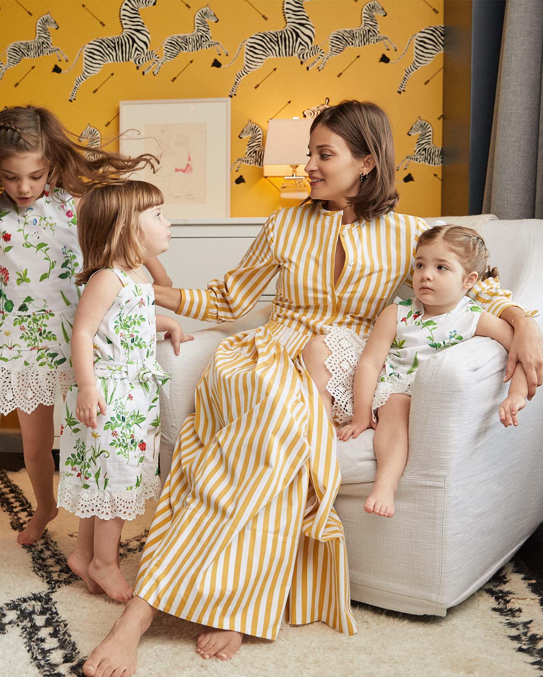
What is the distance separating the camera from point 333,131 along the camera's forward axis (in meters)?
1.56

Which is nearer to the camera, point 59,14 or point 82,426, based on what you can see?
point 82,426

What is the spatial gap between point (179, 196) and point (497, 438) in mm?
2153

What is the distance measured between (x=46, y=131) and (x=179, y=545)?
3.18ft

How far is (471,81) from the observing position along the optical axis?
7.79 ft

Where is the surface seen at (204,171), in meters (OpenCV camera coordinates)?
(-0.31, -0.77, 3.07)

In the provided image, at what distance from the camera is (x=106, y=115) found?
3.16 metres

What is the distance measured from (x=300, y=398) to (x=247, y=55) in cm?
226

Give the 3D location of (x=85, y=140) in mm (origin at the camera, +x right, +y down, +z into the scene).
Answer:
(-891, -948, 3182)

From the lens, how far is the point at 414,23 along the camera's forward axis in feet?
9.69

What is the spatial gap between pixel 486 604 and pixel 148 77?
8.85ft

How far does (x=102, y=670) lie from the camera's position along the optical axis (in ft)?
3.49

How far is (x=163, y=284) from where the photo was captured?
5.61 feet

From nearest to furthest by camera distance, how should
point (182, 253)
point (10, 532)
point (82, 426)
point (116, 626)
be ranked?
point (116, 626) → point (82, 426) → point (10, 532) → point (182, 253)

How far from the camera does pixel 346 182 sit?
1.57 meters

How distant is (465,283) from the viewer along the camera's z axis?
1.42 meters

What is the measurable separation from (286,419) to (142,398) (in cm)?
33

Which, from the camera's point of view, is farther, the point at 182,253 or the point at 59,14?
the point at 59,14

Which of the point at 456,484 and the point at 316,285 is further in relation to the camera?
the point at 316,285

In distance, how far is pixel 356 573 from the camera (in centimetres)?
131

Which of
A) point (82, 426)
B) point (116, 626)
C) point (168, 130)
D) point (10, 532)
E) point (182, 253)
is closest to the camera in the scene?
point (116, 626)

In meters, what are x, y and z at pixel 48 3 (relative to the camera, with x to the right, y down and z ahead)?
(-1.06, -1.59, 3.15)

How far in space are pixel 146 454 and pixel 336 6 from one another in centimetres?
243
